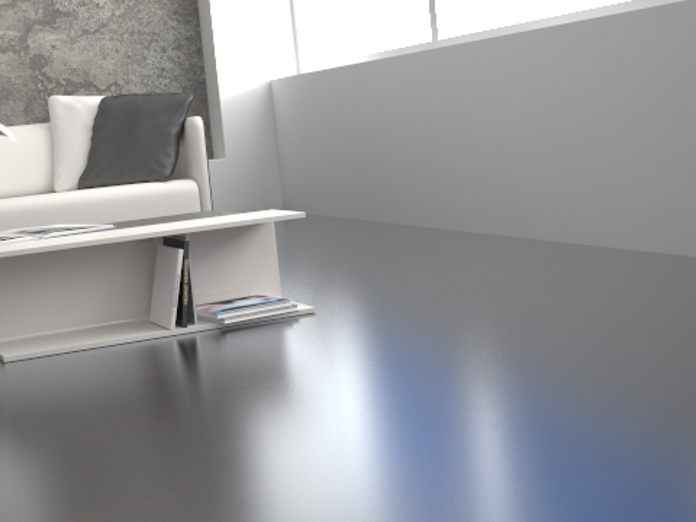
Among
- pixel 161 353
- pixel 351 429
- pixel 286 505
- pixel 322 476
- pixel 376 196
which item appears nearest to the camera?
pixel 286 505

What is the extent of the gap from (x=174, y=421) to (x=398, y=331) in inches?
38.6

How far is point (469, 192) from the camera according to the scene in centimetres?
594

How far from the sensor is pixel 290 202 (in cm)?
825

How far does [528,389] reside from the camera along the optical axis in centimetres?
273

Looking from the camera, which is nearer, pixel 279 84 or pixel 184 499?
pixel 184 499

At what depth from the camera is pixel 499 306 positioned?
150 inches

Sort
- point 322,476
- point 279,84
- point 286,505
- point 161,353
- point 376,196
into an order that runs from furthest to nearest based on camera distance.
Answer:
point 279,84, point 376,196, point 161,353, point 322,476, point 286,505

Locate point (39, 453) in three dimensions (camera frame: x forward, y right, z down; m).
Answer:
(2.55, -0.61, 0.38)

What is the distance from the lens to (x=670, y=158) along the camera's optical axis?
4.51 m

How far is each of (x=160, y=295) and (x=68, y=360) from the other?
459 mm

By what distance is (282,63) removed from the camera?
8.34m

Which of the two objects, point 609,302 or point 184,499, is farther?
point 609,302

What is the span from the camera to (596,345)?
10.2 feet

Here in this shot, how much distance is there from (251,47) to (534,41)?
337 cm

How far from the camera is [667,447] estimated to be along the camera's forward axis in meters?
2.22

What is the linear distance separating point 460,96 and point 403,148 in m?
0.71

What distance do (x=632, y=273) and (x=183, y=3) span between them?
490cm

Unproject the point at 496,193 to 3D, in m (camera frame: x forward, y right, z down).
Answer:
(5.70, 0.65, -0.30)

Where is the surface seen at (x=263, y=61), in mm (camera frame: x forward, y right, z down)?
(8285, -555, -1307)

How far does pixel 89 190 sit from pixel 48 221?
0.23m

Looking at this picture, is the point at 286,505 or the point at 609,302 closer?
the point at 286,505

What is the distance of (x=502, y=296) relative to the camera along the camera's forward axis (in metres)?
3.99
